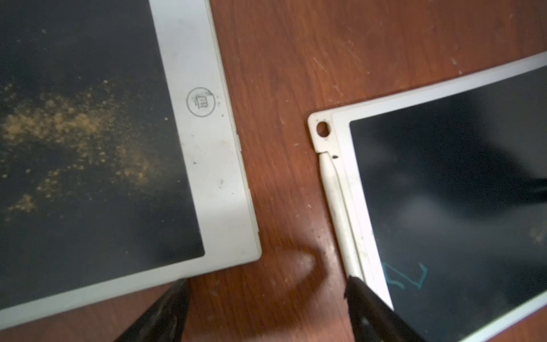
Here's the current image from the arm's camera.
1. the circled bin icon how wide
0.5 inches
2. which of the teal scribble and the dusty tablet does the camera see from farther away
the teal scribble
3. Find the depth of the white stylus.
4.0 inches
